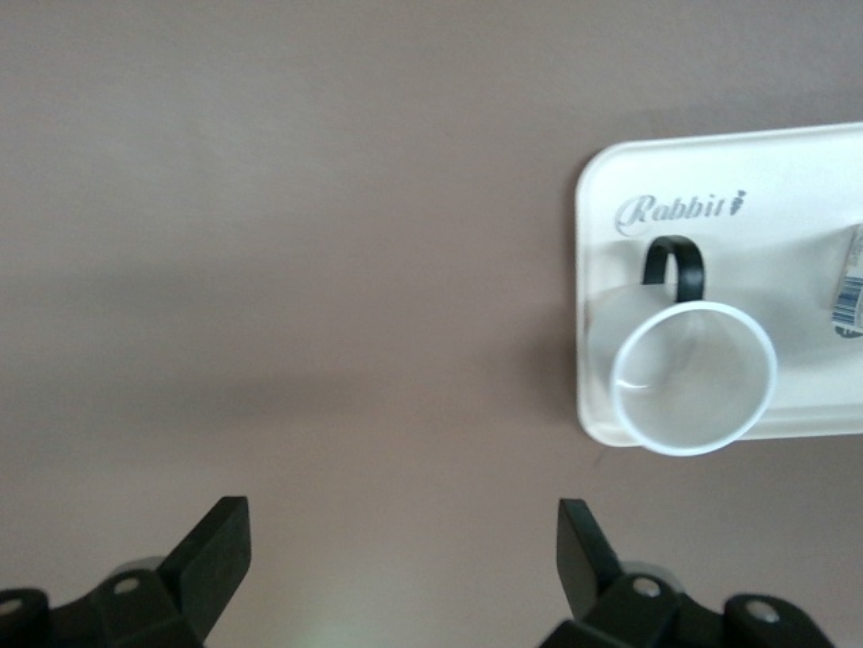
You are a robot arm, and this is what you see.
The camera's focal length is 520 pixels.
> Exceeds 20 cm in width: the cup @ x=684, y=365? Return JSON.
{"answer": false}
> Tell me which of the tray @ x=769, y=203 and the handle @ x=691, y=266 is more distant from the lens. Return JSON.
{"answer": "tray"}
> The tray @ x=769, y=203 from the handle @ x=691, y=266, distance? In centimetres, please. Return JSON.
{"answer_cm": 11.2}
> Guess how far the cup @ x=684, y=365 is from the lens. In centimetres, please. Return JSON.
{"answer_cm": 38.1}
